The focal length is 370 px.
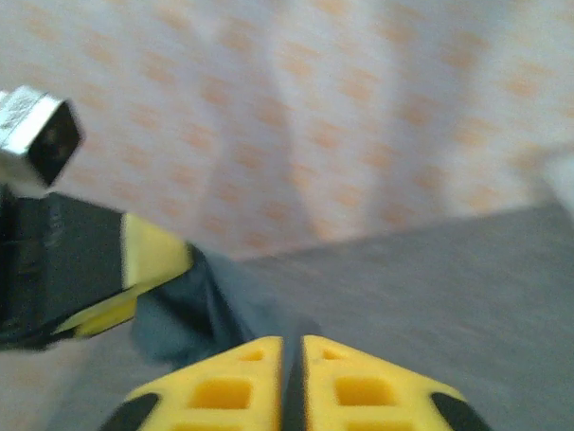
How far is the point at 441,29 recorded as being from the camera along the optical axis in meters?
0.469

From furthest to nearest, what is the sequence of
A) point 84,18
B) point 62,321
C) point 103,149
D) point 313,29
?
1. point 103,149
2. point 84,18
3. point 313,29
4. point 62,321

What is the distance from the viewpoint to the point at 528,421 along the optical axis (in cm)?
38.6

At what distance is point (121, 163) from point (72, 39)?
0.729 ft

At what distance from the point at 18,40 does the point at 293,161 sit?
1.551ft

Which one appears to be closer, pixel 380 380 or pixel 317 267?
pixel 380 380

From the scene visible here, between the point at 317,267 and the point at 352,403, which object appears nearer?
the point at 352,403

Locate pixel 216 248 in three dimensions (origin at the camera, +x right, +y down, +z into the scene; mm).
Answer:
(-153, 72, 807)

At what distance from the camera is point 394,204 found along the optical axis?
65.2 cm

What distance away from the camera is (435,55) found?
19.26 inches

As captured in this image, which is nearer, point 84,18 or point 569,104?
point 569,104

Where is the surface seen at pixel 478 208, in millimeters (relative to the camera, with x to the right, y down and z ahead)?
(329, -11, 626)

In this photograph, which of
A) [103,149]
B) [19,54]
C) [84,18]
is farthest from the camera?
[103,149]

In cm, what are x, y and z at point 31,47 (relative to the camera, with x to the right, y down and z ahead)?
(-40.5, -26.6, 58.7)

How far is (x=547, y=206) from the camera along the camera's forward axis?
589 millimetres

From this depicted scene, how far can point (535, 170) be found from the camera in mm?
565

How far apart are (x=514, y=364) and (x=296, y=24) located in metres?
0.510

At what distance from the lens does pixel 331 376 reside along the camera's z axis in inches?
2.78

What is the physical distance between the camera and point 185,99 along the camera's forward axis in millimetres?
598

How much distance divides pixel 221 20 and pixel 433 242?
1.573 feet

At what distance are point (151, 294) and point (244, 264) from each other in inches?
23.46

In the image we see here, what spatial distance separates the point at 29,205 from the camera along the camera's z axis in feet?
0.545
